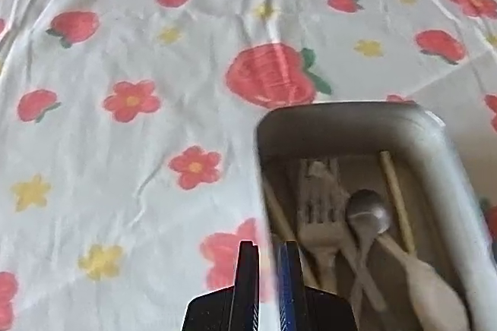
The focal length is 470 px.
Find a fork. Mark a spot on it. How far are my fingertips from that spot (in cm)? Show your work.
Where the fingertips would meet: pixel (267, 261), depth ~ 13.1 cm
Fork: pixel (322, 204), depth ~ 29.3 cm
Forward = object depth - fingertip depth = 29.3 - 13.1 = 16.2 cm
Right of the fingertips ~ 3.4 cm
Down from the fingertips ~ 0.6 cm
Distance = sqrt(forward**2 + right**2 + down**2) = sqrt(16.2**2 + 3.4**2 + 0.6**2) = 16.6 cm
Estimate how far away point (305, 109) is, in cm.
28.2
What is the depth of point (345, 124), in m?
0.30
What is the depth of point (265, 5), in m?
0.44
